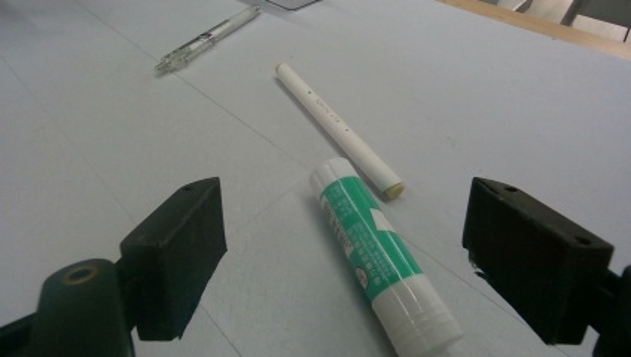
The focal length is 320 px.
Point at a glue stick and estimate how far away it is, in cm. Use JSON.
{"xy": [375, 249], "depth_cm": 13.8}
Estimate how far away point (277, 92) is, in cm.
25.1
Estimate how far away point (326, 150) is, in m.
0.210
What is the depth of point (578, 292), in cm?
6.6
